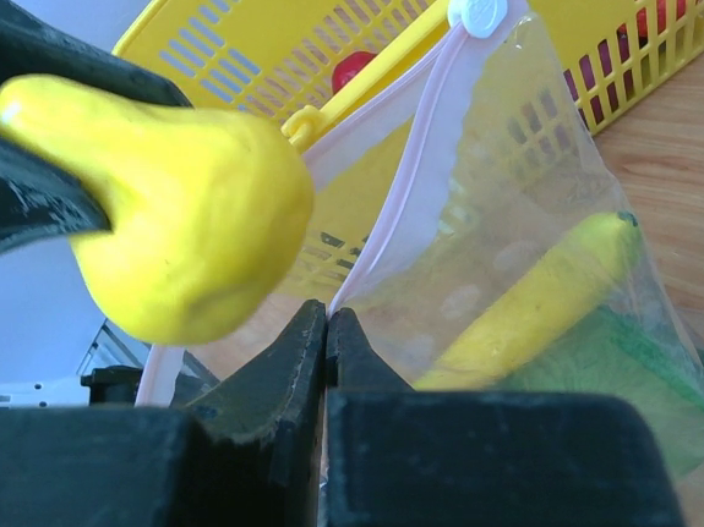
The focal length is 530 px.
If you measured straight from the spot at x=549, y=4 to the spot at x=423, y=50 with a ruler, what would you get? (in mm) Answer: Straight line: 93 mm.
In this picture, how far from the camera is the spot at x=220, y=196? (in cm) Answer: Its depth is about 12.5 cm.
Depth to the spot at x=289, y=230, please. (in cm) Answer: I'd say 14.1 cm.
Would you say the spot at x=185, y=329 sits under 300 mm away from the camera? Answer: Yes
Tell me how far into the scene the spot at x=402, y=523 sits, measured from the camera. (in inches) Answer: The depth is 1.2 in.
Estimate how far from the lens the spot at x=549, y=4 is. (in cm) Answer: I'd estimate 30.6 cm.
